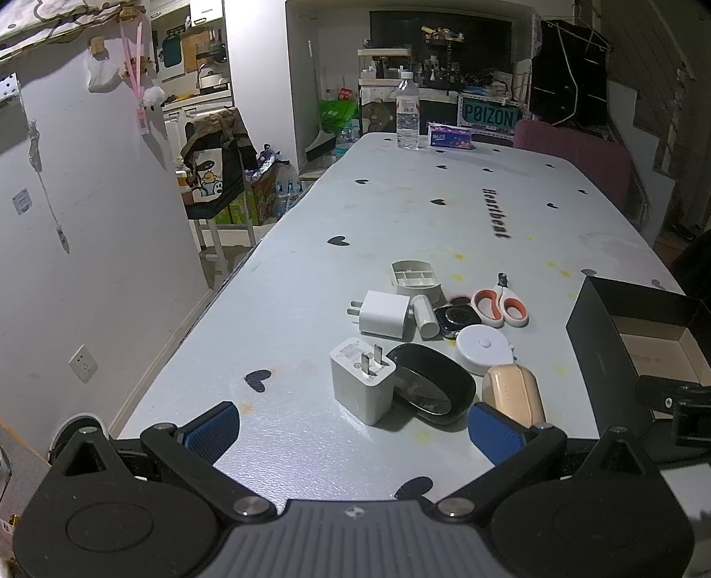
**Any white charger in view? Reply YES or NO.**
YES

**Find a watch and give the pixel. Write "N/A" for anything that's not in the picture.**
(x=457, y=317)

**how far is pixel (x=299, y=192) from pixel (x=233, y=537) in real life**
223.2 cm

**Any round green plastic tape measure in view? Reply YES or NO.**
NO

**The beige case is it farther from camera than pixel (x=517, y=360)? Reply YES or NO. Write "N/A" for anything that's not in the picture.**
NO

